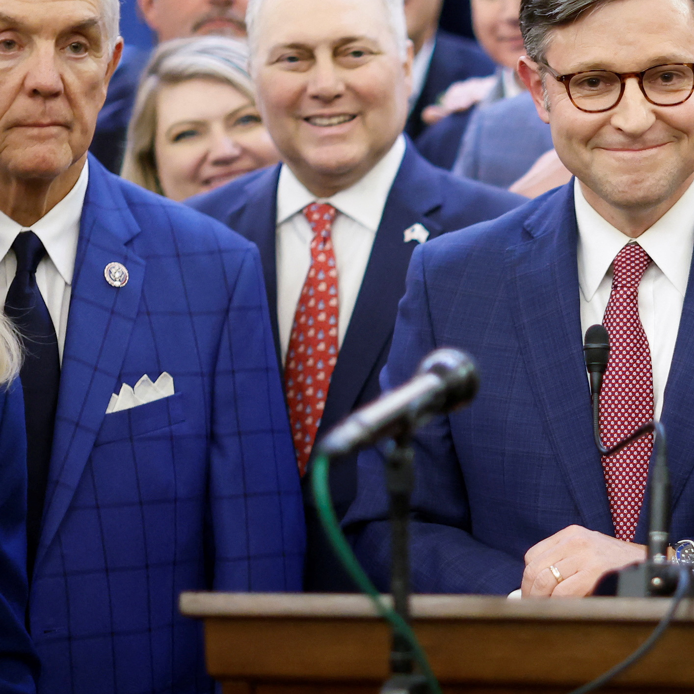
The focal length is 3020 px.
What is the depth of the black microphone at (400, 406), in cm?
325.6
